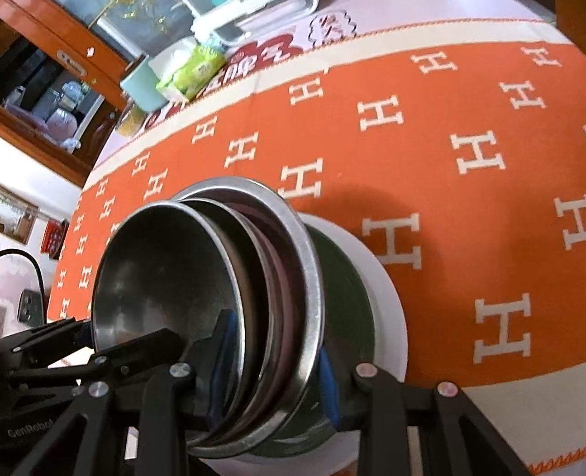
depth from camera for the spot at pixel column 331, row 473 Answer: ~13.4 centimeters
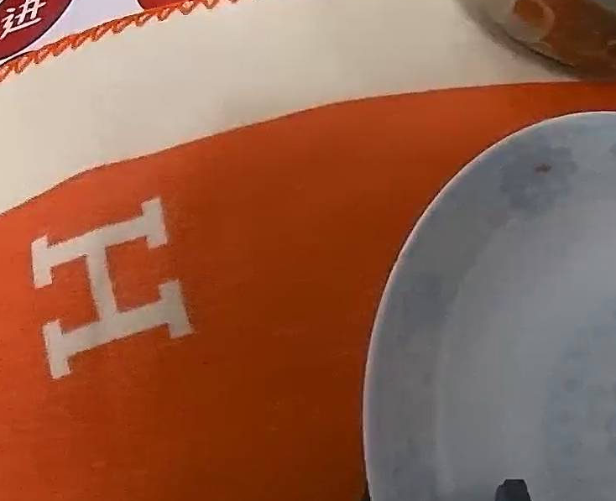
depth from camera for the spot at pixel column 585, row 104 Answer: ~17.0 centimeters
